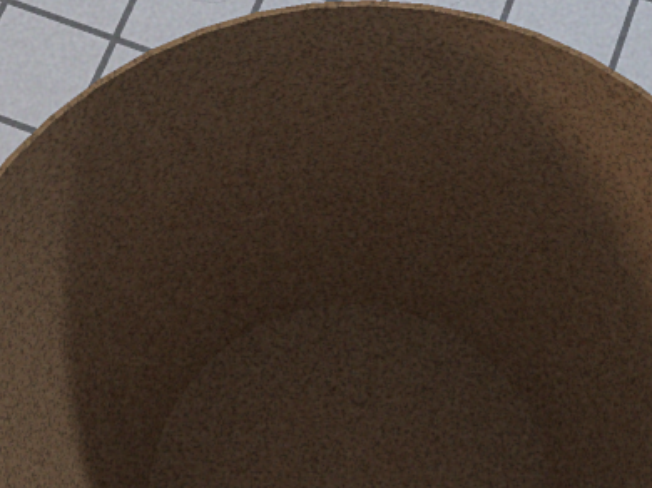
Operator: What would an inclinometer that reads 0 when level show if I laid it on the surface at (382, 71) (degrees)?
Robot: 83
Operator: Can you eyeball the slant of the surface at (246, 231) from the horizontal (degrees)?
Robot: 79
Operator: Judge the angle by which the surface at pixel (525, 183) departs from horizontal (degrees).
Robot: 81
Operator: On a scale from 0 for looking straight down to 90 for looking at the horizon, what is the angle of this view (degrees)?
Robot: 17
